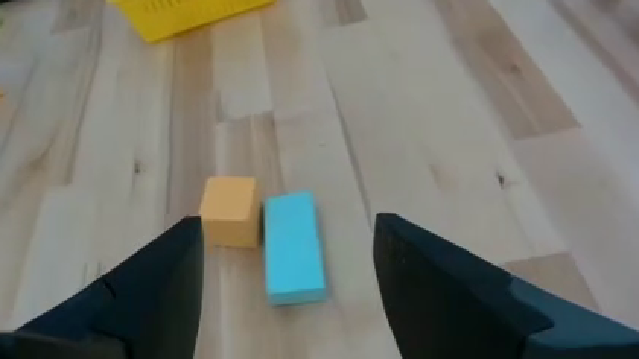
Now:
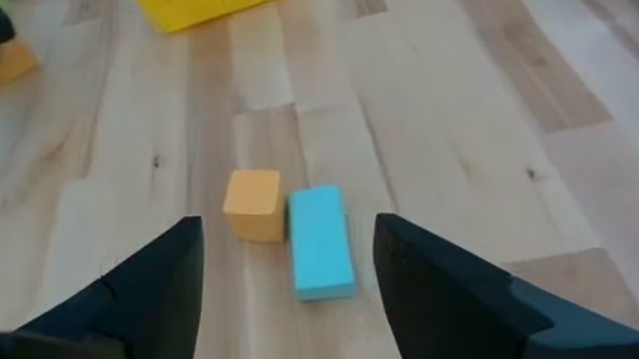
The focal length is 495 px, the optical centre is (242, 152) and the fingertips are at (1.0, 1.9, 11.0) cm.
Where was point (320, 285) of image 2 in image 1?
[292, 289]
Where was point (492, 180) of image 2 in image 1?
[462, 186]
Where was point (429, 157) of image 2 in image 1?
[402, 163]
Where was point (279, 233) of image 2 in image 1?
[253, 239]
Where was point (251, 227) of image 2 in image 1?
[227, 233]
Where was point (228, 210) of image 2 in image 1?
[205, 216]
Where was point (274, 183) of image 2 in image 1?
[250, 189]
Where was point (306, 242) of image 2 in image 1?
[279, 248]
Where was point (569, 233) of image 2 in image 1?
[536, 238]
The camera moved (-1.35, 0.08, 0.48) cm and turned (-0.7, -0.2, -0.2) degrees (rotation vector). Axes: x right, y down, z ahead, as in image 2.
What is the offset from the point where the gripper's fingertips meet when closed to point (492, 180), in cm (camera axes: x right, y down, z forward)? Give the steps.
Same point in image 1: (462, 186)
Lens distortion: small
With the camera's turn undone = (462, 186) rotated by (0.7, 0.2, 0.2) degrees = (464, 181)
Shift in x = 464 - 492 = -28 px
Pixels from centre = 464 - 242 = 222 px
Depth = (focal length * move right - pixels from centre * move ahead) / shift = (495 * (-1.35) - 222 * 0.48) / (-28) = (-668.25 - 106.56) / (-28) = -774.81 / (-28) = 27.7 cm
Right of the camera = (x - centre x) * depth / focal length = (492 - 242) * 27.7 / 495 = 14.0 cm
Down from the camera = (y - centre y) * depth / focal length = (180 - 152) * 27.7 / 495 = 1.6 cm
Offset = (right, down, depth) - fingertips = (14.0, 1.6, 27.7) - (1.0, 1.9, 11.0) = (13.0, -0.3, 16.7) cm
Between the fingers? no
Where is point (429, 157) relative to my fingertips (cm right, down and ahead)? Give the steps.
Same point in image 1: (402, 163)
Lens distortion: small
With the camera's turn undone = (402, 163) rotated by (0.7, 0.2, 0.2) degrees = (404, 158)
Shift in x = 404 - 429 = -25 px
Pixels from centre = 404 - 242 = 162 px
Depth = (focal length * move right - pixels from centre * move ahead) / shift = (495 * (-1.35) - 162 * 0.48) / (-25) = (-668.25 - 77.76) / (-25) = -746.01 / (-25) = 29.8 cm
Right of the camera = (x - centre x) * depth / focal length = (429 - 242) * 29.8 / 495 = 11.3 cm
Down from the camera = (y - centre y) * depth / focal length = (157 - 152) * 29.8 / 495 = 0.3 cm
Offset = (right, down, depth) - fingertips = (11.3, 0.3, 29.8) - (1.0, 1.9, 11.0) = (10.3, -1.6, 18.8) cm
Between the fingers? no
